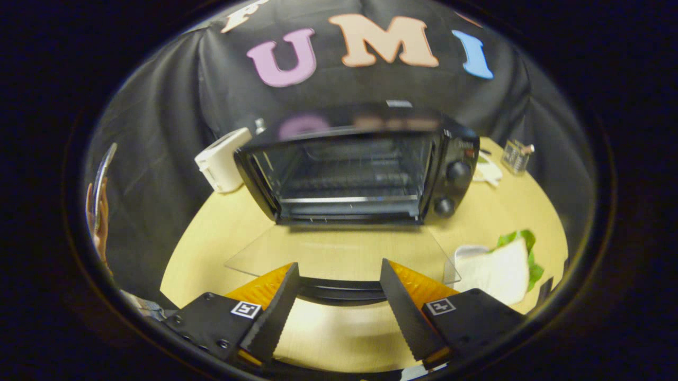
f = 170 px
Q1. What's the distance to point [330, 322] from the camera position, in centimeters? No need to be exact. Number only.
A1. 18

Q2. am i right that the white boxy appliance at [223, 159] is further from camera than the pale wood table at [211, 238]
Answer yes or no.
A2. yes

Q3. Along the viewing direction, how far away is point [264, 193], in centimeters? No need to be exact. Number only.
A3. 26

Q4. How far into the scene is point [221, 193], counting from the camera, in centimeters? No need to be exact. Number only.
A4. 52

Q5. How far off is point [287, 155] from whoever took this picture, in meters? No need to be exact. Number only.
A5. 0.32

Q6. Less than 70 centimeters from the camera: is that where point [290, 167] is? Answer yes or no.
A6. yes

